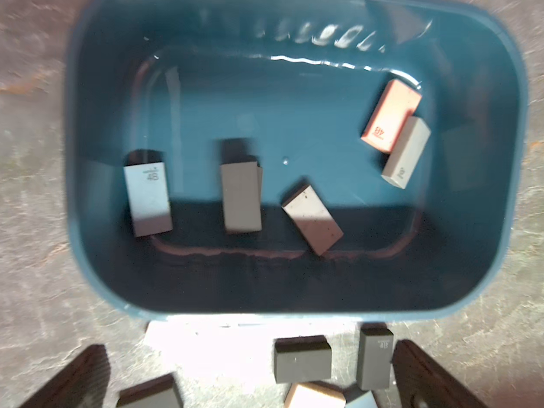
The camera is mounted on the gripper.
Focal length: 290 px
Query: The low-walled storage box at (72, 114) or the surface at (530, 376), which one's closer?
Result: Closer: the low-walled storage box at (72, 114)
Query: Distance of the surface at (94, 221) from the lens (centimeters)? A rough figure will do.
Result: It's about 15 cm away.
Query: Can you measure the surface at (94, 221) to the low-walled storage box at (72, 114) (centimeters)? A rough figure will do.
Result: About 5 cm.
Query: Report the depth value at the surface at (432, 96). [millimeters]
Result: Depth: 222 mm.
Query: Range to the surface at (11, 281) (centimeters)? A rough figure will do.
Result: Approximately 19 cm.
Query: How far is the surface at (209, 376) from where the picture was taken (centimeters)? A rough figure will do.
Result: The camera is 23 cm from the surface at (209, 376).
